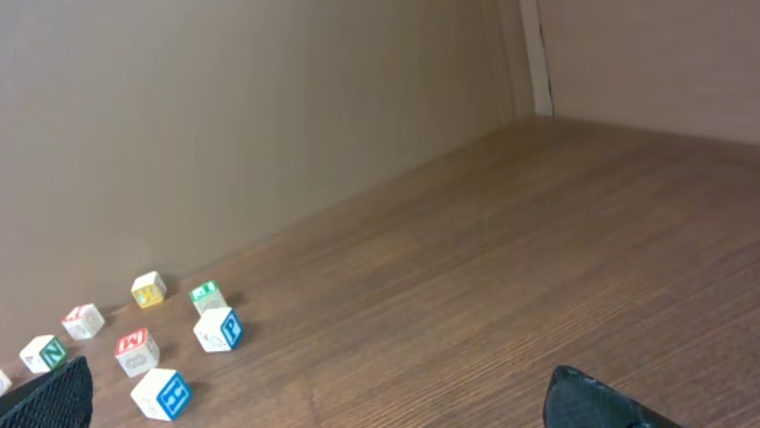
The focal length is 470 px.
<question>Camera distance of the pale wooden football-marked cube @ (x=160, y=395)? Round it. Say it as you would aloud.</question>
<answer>Fifteen inches.</answer>
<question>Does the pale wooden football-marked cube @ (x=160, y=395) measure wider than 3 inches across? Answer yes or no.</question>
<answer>No.</answer>
